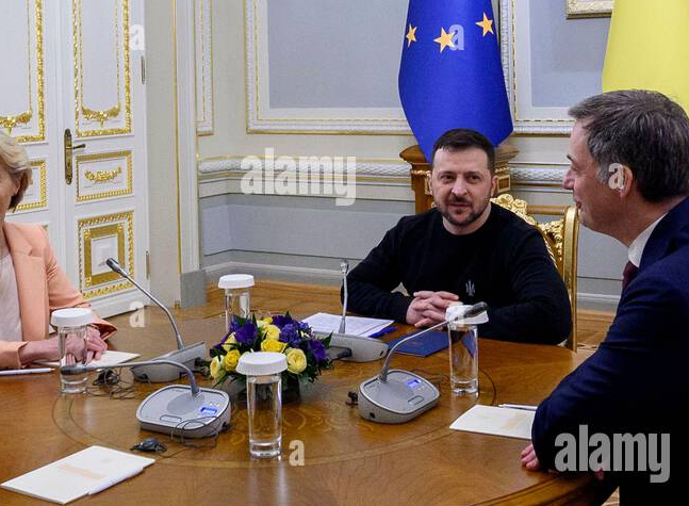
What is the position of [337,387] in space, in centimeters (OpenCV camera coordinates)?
(-1, 25, 208)

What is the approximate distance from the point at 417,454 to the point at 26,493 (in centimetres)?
57

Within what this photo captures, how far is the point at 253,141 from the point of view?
635 centimetres

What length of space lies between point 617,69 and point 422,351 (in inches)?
108

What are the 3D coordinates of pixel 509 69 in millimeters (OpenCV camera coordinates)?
(809, -901, 5504)

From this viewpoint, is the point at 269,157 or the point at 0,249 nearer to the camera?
the point at 0,249

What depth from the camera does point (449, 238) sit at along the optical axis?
298 cm

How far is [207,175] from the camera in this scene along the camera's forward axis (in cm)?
628

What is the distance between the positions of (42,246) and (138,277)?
11.7 feet

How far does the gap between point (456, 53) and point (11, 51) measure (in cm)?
208

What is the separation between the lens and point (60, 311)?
6.82 ft

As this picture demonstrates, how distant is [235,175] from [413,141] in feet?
3.81

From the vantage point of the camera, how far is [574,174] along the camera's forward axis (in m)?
1.85

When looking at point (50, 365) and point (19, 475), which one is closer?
point (19, 475)

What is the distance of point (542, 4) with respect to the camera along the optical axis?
5.39 metres

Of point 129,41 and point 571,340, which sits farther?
point 129,41

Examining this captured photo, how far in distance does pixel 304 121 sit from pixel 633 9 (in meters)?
2.07

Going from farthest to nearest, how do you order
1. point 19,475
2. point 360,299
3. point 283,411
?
point 360,299 > point 283,411 > point 19,475

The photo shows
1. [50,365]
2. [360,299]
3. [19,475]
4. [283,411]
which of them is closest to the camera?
[19,475]

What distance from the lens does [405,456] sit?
66.2 inches

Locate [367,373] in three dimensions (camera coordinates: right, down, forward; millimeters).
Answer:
(45, 233, 2170)

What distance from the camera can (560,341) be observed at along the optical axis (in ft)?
8.78

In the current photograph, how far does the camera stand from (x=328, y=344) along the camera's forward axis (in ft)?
7.40
